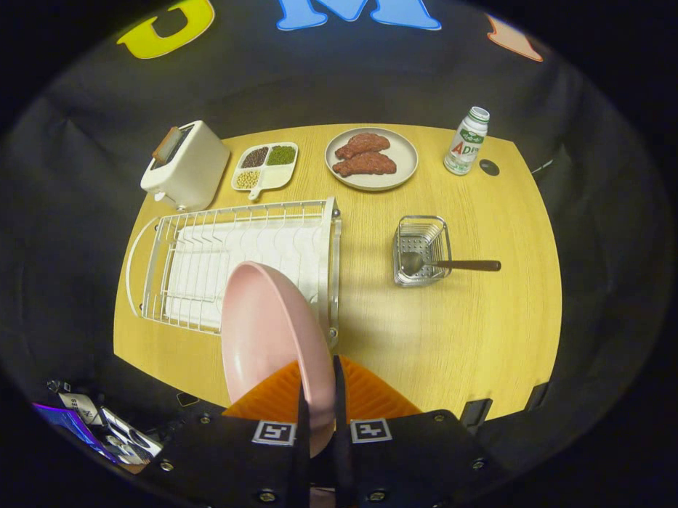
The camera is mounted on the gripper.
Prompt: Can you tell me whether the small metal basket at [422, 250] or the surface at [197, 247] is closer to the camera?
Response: the small metal basket at [422, 250]

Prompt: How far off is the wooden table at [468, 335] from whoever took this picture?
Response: 34.0 cm

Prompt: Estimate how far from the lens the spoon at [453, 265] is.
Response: 28.1 cm

